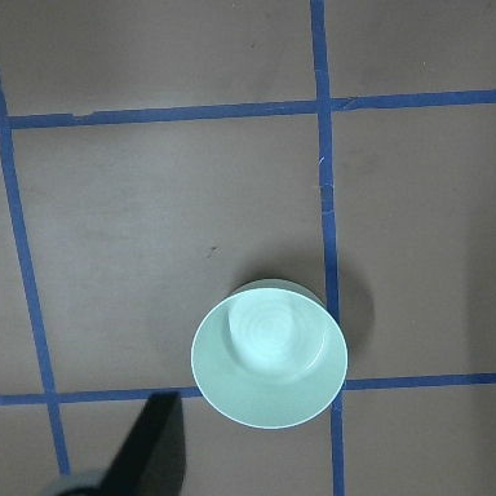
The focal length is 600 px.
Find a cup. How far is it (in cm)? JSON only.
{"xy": [268, 348], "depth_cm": 50.3}
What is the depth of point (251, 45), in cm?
44.2
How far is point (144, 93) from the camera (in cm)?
45.1
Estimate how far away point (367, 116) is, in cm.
45.5
